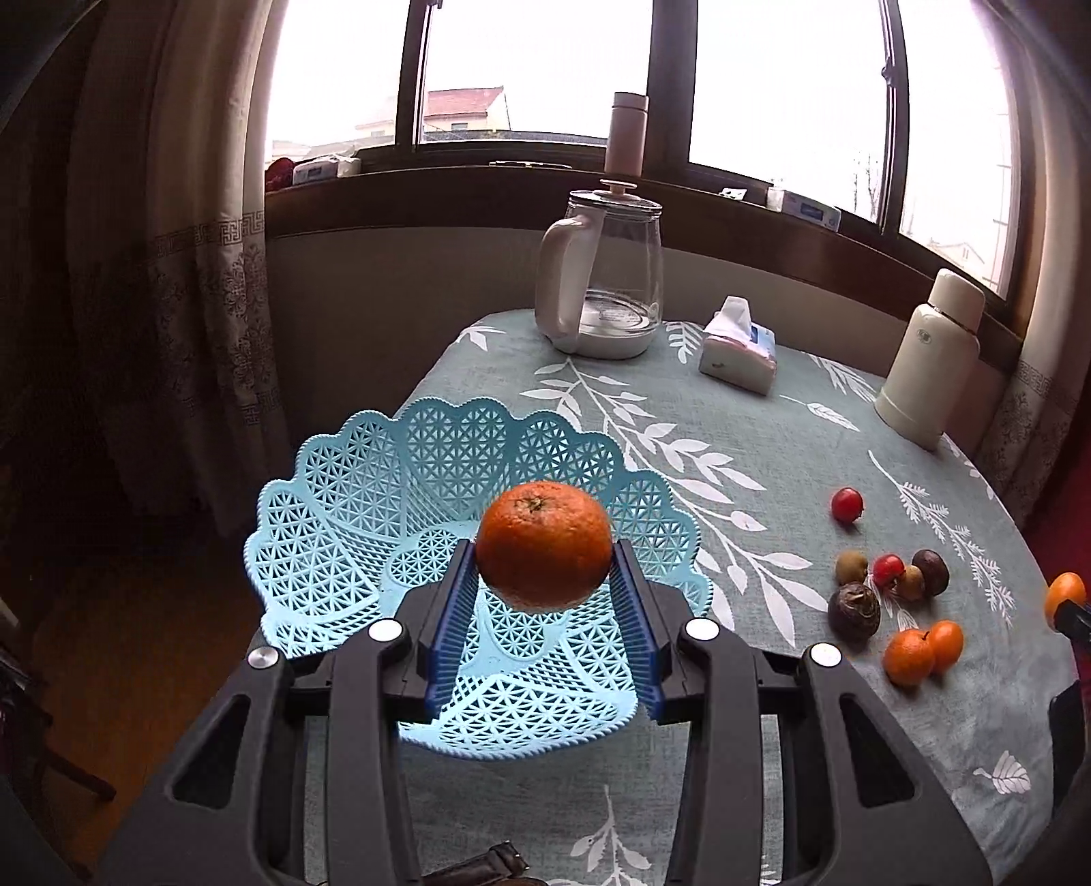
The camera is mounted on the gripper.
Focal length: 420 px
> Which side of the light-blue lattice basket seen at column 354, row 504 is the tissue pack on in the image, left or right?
right
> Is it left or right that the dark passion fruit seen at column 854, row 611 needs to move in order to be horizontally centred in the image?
left
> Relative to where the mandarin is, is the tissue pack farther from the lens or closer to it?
farther
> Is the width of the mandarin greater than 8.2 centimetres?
no
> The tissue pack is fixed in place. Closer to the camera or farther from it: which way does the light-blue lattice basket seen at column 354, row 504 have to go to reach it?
farther
